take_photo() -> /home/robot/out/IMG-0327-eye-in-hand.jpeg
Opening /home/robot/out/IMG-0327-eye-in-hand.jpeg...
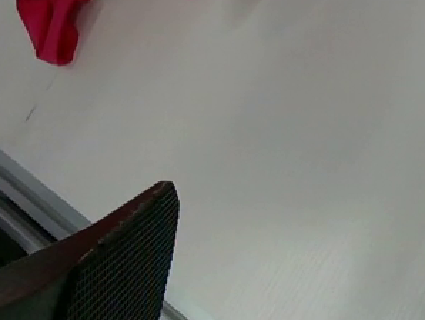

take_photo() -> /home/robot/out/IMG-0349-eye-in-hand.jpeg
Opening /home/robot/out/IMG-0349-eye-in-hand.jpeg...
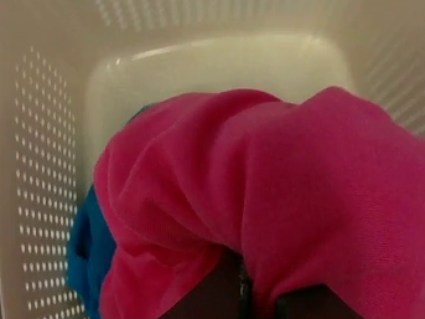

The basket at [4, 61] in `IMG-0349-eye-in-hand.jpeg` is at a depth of 0.266 m.
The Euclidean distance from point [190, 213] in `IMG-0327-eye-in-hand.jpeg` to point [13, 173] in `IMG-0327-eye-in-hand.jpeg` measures 0.194 m.
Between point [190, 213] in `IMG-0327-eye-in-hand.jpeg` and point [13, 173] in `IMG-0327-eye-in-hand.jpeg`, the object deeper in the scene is point [13, 173] in `IMG-0327-eye-in-hand.jpeg`.
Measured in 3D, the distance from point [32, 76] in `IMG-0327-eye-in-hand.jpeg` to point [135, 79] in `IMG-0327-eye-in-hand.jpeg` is 0.122 m.
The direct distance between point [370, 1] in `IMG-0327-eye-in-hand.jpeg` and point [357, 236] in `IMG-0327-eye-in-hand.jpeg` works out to 0.175 m.
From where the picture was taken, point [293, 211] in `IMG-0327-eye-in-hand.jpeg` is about 0.395 m away.
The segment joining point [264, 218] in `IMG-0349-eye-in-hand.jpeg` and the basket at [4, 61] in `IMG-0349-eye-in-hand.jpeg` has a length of 0.213 m.
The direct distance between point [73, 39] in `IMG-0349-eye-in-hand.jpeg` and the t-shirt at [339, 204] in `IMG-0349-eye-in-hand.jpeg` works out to 0.305 m.
